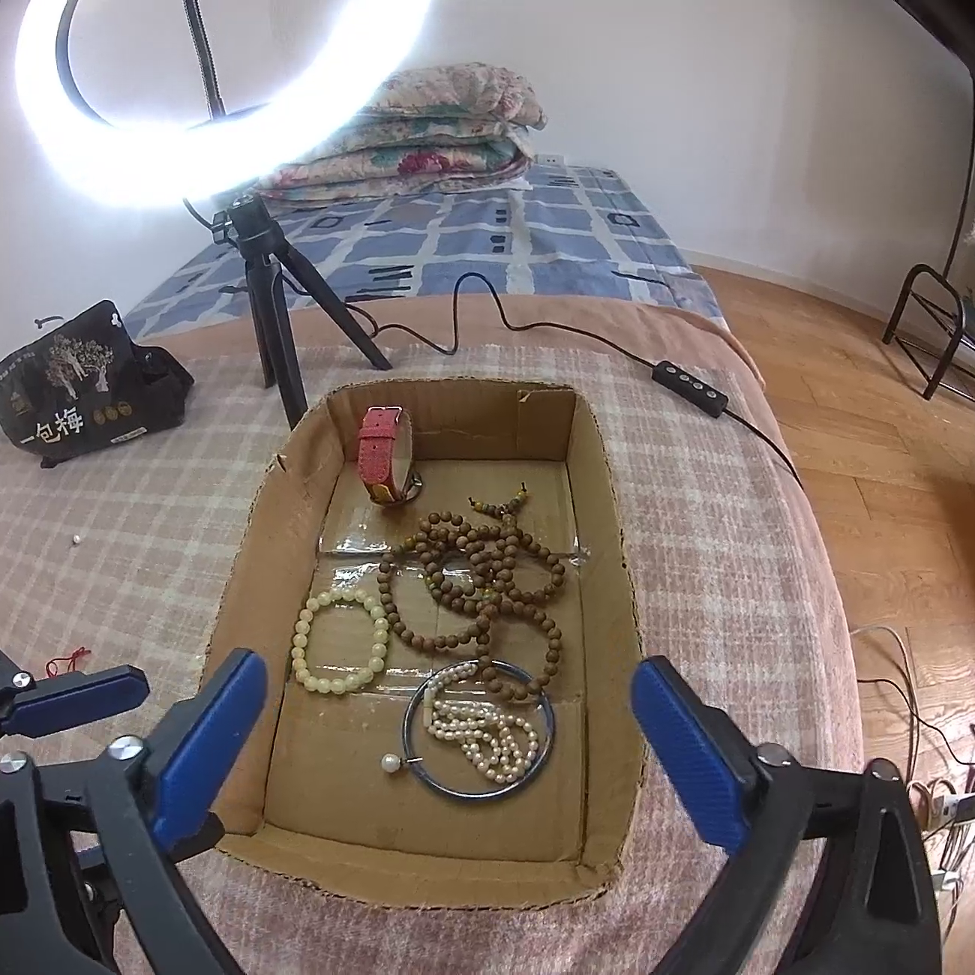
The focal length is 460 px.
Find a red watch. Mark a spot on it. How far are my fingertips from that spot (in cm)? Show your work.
Where the fingertips would meet: at (448, 648), depth: about 12.9 cm
Red watch: at (385, 442), depth: about 24.9 cm
Ahead = object depth - fingertip depth = 24.9 - 12.9 = 12.0 cm
Right of the fingertips: about -3.3 cm
Down from the fingertips: about -8.0 cm
Total distance = sqrt(ahead^2 + right^2 + down^2) = sqrt(12.0^2 + (-3.3)^2 + (-8.0)^2) = 14.8 cm
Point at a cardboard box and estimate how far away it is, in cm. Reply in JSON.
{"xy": [310, 807], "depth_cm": 18.4}
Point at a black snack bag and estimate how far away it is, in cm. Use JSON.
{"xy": [80, 391], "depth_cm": 33.2}
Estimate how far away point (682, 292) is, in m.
0.484
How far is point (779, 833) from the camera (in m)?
0.044
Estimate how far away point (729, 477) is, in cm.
28.4
